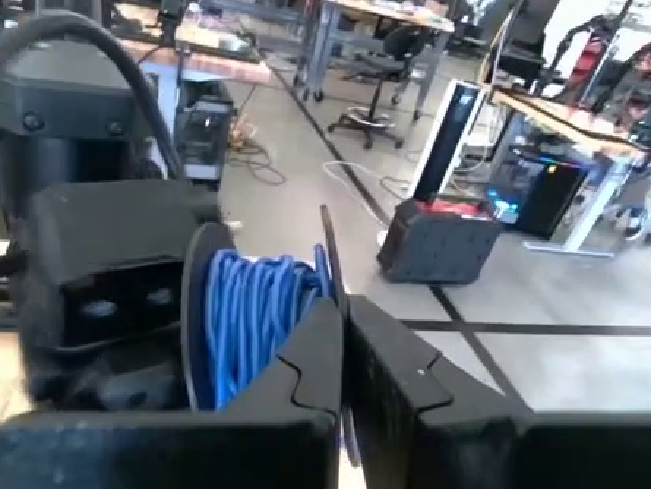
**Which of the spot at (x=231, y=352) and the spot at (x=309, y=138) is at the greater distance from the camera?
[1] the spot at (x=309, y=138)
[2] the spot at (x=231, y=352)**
[1]

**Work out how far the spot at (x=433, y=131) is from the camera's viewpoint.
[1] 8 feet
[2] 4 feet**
[1]

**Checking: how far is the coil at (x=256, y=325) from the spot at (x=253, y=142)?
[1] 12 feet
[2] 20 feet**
[1]

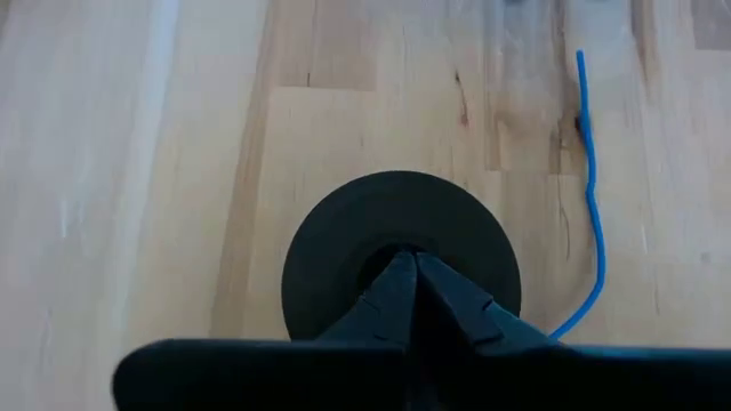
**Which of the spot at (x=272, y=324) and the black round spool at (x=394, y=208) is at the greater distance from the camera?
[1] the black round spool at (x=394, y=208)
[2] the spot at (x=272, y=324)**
[2]

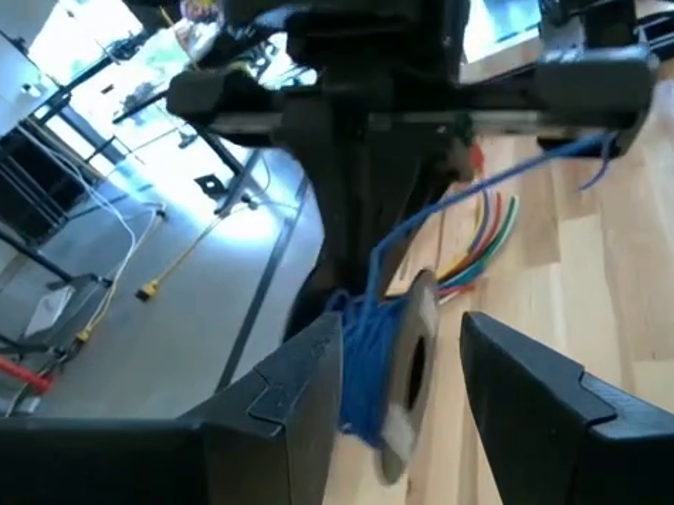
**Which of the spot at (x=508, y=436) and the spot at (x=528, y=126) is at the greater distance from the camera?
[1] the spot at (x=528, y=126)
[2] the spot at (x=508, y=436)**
[1]

